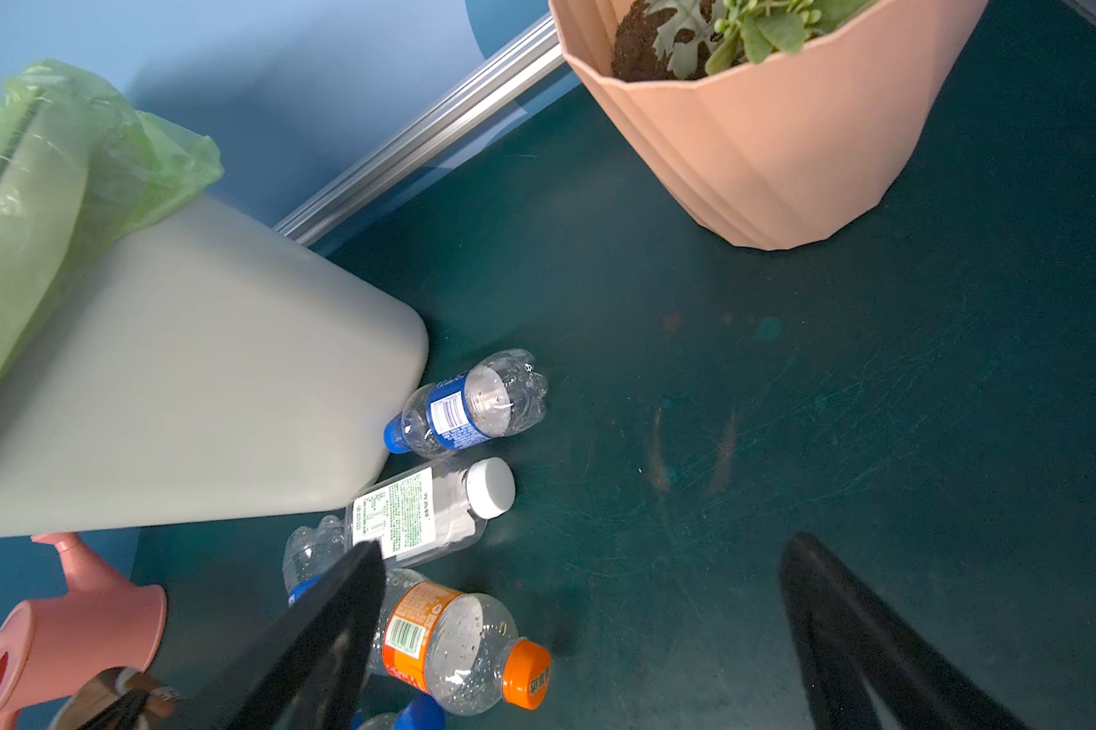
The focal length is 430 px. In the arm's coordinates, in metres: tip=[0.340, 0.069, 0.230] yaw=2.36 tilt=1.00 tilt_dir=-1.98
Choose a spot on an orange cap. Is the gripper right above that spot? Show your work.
Orange cap: pixel (527, 670)
Spot straight below the gripper: (735, 536)
Gap right in the image ≈ -0.126 m
Gap up in the image ≈ -0.067 m
Image right, in the arm's axes = (cos(yaw), sin(yaw)) = (cos(2.36), sin(2.36)) = (-0.710, 0.704)
Image up, in the arm's axes = (-sin(yaw), cos(yaw)) = (-0.704, -0.710)
Move = gap right × image right + gap up × image up = -0.126 × (-0.710, 0.704) + (-0.067) × (-0.704, -0.710) = (0.137, -0.041) m
New position = tip + move = (0.340, 0.069) + (0.137, -0.041) = (0.477, 0.028) m
Length of the move = √(0.137² + (-0.041)²) = 0.143 m
Lined up (within 0.02 m)? 0.143 ≥ 0.02, so no
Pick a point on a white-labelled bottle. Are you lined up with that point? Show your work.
White-labelled bottle: pixel (425, 512)
Spot straight below the gripper: (735, 536)
Gap right in the image ≈ -0.226 m
Gap up in the image ≈ 0.016 m
Image right, in the arm's axes = (cos(yaw), sin(yaw)) = (cos(2.36), sin(2.36)) = (-0.710, 0.704)
Image up, in the arm's axes = (-sin(yaw), cos(yaw)) = (-0.704, -0.710)
Move = gap right × image right + gap up × image up = -0.226 × (-0.710, 0.704) + 0.016 × (-0.704, -0.710) = (0.149, -0.170) m
New position = tip + move = (0.340, 0.069) + (0.149, -0.170) = (0.489, -0.101) m
Length of the move = √(0.149² + (-0.170)²) = 0.226 m
Lined up (within 0.02 m)? 0.226 ≥ 0.02, so no
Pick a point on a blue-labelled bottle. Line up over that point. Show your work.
Blue-labelled bottle: pixel (484, 405)
Spot straight below the gripper: (735, 536)
Gap right in the image ≈ -0.161 m
Gap up in the image ≈ 0.085 m
Image right, in the arm's axes = (cos(yaw), sin(yaw)) = (cos(2.36), sin(2.36)) = (-0.710, 0.704)
Image up, in the arm's axes = (-sin(yaw), cos(yaw)) = (-0.704, -0.710)
Move = gap right × image right + gap up × image up = -0.161 × (-0.710, 0.704) + 0.085 × (-0.704, -0.710) = (0.054, -0.174) m
New position = tip + move = (0.340, 0.069) + (0.054, -0.174) = (0.394, -0.105) m
Length of the move = √(0.054² + (-0.174)²) = 0.182 m
Lined up before the move (within 0.02 m)? 0.182 ≥ 0.02, so no
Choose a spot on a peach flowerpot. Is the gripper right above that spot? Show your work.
Peach flowerpot: pixel (779, 144)
Spot straight below the gripper: (735, 536)
Gap right in the image ≈ 0.066 m
Gap up in the image ≈ 0.150 m
Image right, in the arm's axes = (cos(yaw), sin(yaw)) = (cos(2.36), sin(2.36)) = (-0.710, 0.704)
Image up, in the arm's axes = (-sin(yaw), cos(yaw)) = (-0.704, -0.710)
Move = gap right × image right + gap up × image up = 0.066 × (-0.710, 0.704) + 0.150 × (-0.704, -0.710) = (-0.152, -0.060) m
New position = tip + move = (0.340, 0.069) + (-0.152, -0.060) = (0.188, 0.009) m
Length of the move = √((-0.152)² + (-0.060)²) = 0.163 m
Lined up (within 0.02 m)? 0.163 ≥ 0.02, so no
